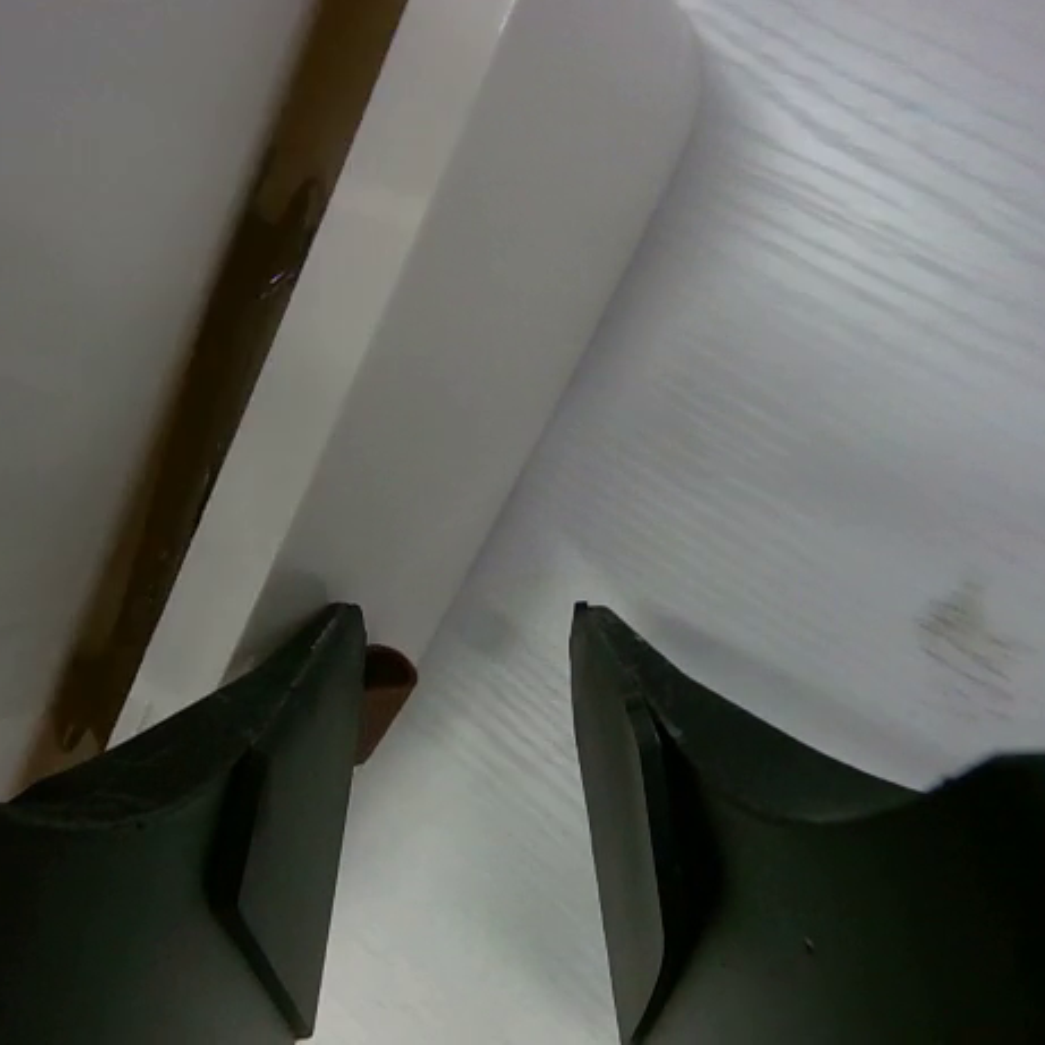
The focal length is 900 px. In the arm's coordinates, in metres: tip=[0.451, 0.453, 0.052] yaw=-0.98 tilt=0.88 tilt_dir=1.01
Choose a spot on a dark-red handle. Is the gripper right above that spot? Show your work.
Dark-red handle: pixel (388, 678)
Going straight down, the gripper lands at: (552, 585)
Offset right in the image ≈ -0.017 m
Offset up in the image ≈ -0.011 m
Image right, in the arm's axes = (cos(yaw), sin(yaw)) = (cos(-0.98), sin(-0.98)) = (0.557, -0.830)
Image up, in the arm's axes = (-sin(yaw), cos(yaw)) = (0.830, 0.557)
Move = offset right × image right + offset up × image up = -0.017 × (0.557, -0.830) + (-0.011) × (0.830, 0.557) = (-0.019, 0.008) m
Goal = tip + move = (0.451, 0.453) + (-0.019, 0.008) = (0.432, 0.461) m
Distance to move = √((-0.019)² + 0.008²) = 0.021 m
Lined up (within 0.02 m)? 0.021 ≥ 0.02, so no
